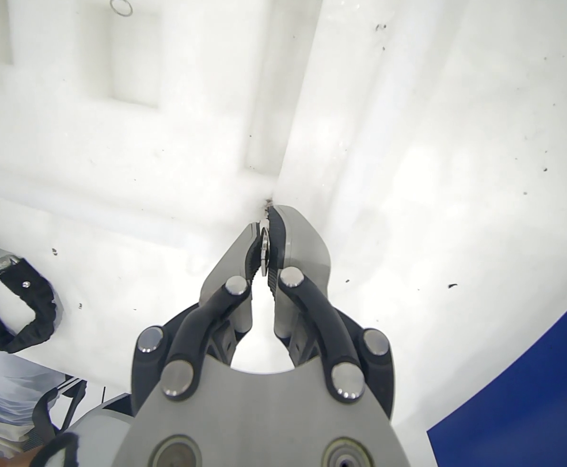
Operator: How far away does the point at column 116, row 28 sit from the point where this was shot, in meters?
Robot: 0.123 meters
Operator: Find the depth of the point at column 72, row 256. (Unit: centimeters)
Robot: 22.4 centimeters
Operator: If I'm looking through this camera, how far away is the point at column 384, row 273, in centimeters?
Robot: 20.9 centimeters
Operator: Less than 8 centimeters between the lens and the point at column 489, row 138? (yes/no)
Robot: No
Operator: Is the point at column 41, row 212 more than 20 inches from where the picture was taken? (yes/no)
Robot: No
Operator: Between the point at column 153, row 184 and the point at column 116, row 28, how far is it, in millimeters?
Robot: 108 millimeters
